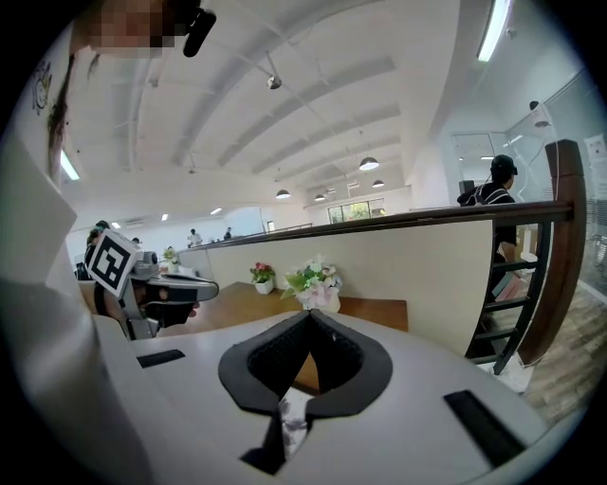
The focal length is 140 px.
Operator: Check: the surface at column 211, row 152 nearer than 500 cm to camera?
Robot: yep
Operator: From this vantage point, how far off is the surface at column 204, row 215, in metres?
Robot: 4.156 m
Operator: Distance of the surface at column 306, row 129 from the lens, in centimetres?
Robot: 322.2 cm
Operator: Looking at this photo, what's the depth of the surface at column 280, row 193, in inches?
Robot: 196.3 in
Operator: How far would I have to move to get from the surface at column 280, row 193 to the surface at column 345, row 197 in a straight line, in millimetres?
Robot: 2555 mm
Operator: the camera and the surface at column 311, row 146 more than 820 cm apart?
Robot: nope
